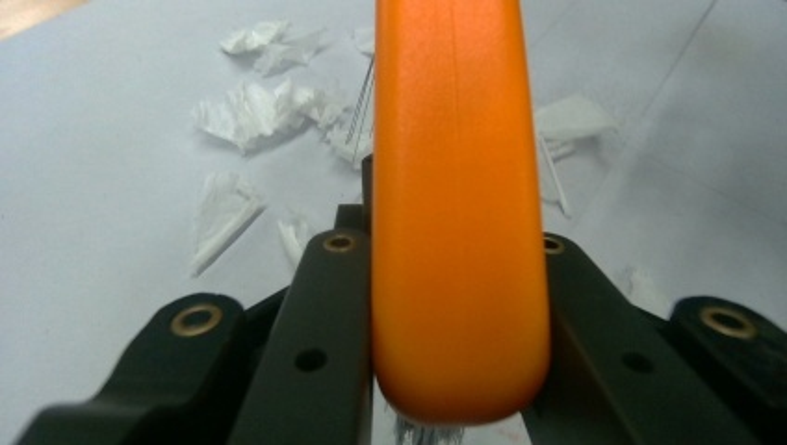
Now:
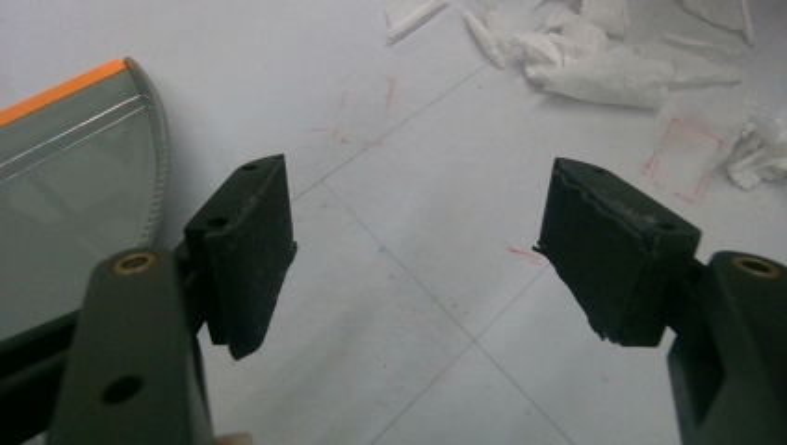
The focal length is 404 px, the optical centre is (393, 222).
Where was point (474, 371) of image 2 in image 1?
out of view
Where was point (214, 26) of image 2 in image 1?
out of view
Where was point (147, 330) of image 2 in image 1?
on the gripper
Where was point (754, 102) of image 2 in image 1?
hidden
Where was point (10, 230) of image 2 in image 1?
out of view
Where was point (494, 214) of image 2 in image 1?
out of view
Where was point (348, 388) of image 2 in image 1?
out of view
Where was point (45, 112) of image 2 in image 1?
out of view
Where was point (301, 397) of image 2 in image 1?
out of view
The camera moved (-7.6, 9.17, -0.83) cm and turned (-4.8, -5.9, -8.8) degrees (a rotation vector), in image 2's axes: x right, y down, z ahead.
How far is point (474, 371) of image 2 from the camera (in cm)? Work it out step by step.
Same point in image 1: out of view, so can't triangulate
Estimated depth ~ 14.5 cm
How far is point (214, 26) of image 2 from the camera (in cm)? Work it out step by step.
Same point in image 1: out of view, so can't triangulate
Estimated depth ~ 22.2 cm
